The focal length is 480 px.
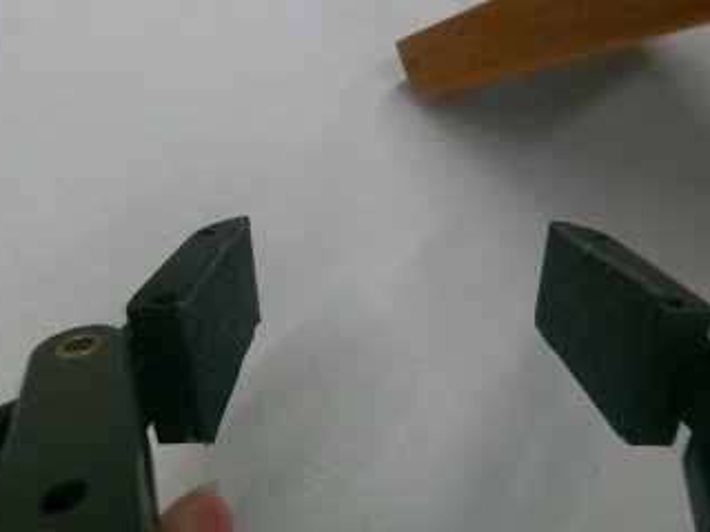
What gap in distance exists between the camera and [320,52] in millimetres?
191

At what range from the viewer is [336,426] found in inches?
4.74

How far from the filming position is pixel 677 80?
19.3cm

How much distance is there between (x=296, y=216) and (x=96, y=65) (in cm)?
10.3

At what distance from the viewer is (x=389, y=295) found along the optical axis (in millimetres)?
139

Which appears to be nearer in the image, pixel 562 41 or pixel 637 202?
pixel 562 41

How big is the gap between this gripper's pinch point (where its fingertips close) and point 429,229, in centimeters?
4.7

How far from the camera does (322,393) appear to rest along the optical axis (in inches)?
4.89

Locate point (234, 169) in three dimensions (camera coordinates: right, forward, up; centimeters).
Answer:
(-4.0, 16.0, 3.2)

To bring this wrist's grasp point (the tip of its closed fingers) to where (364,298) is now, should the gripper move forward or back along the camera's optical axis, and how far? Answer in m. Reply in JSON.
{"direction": "forward", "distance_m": 0.031}

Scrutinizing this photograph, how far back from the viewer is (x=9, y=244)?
14.2cm

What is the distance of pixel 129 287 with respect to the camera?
5.40 inches

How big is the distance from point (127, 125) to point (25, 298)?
68 millimetres

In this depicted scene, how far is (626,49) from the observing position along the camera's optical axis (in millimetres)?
201

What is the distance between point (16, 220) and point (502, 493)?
15.7 cm

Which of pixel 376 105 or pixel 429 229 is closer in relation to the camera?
pixel 429 229

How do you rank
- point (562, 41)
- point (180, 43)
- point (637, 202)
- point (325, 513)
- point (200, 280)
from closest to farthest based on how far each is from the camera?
point (200, 280), point (325, 513), point (562, 41), point (637, 202), point (180, 43)

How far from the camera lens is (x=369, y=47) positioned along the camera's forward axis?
0.638 ft

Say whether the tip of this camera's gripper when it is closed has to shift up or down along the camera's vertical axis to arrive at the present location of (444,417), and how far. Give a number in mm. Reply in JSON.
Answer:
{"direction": "down", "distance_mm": 43}

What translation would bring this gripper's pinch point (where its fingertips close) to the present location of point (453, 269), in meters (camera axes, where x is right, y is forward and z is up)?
(0.022, 0.037, -0.006)

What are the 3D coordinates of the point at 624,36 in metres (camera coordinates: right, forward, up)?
(0.072, 0.126, 0.061)

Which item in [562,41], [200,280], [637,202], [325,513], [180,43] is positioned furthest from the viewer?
[180,43]

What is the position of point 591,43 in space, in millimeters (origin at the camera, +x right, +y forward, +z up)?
(66, 131, 62)

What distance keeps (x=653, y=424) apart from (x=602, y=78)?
16.3cm

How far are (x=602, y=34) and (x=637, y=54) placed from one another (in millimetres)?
92

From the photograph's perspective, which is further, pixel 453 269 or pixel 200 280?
pixel 453 269

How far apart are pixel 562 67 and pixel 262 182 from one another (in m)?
0.132
